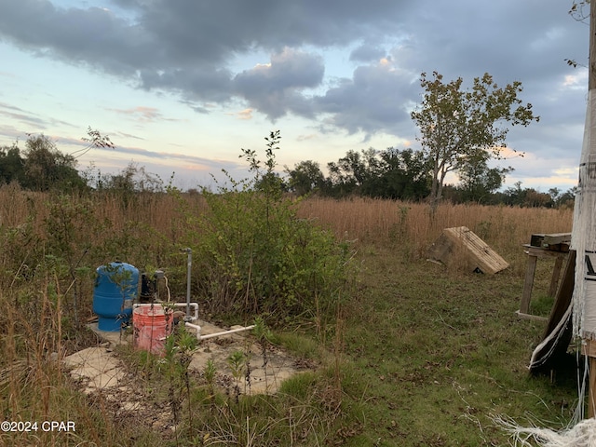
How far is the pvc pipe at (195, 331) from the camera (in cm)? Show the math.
Endpoints: (185, 321), (201, 340)
Physical size: about 20.9 cm
Size in pixels = sqrt((201 - 185)^2 + (340 - 321)^2) = 25 px
Focal length: about 420 px
Depth = focal length * physical size / size in pixels = 420 * 20.9 / 25 = 351.1 cm
